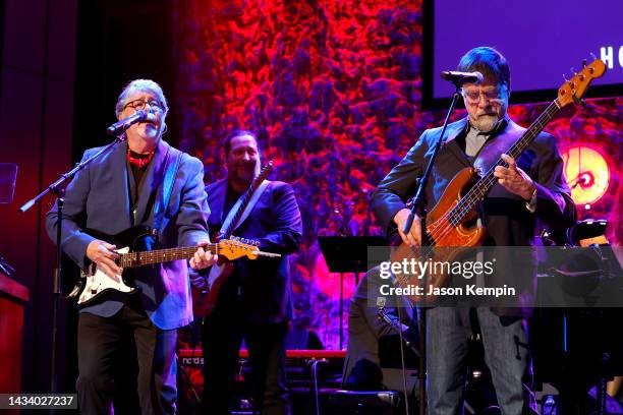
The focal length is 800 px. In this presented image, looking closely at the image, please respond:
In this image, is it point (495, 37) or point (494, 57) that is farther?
point (495, 37)

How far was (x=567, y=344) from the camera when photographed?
14.0 ft

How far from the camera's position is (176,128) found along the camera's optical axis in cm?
892

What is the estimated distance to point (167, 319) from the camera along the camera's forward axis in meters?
4.12

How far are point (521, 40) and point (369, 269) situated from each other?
258cm

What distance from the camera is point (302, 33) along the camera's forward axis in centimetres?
855

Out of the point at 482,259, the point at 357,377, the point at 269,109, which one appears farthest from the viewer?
the point at 269,109

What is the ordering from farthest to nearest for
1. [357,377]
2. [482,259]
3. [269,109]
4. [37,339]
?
[269,109], [37,339], [357,377], [482,259]

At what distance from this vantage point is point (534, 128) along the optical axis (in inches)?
142

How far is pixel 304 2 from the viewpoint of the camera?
859cm

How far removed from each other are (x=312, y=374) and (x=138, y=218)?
2719mm

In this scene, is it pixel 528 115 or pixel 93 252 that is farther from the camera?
pixel 528 115

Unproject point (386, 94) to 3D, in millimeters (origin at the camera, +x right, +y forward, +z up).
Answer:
(758, 8148, 1149)

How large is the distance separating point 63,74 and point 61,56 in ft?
0.57

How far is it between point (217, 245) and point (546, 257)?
174 cm

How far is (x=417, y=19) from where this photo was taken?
8078 millimetres

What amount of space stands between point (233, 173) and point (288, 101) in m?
2.79

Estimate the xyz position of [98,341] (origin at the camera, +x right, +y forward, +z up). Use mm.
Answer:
(-1082, 4082, -679)

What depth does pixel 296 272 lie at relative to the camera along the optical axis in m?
8.30

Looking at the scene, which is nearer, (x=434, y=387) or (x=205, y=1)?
(x=434, y=387)

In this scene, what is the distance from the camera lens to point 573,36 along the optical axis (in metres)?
7.00

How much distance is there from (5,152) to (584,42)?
5132 mm

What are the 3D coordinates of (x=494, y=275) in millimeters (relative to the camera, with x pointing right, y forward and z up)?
(818, 3602, -303)
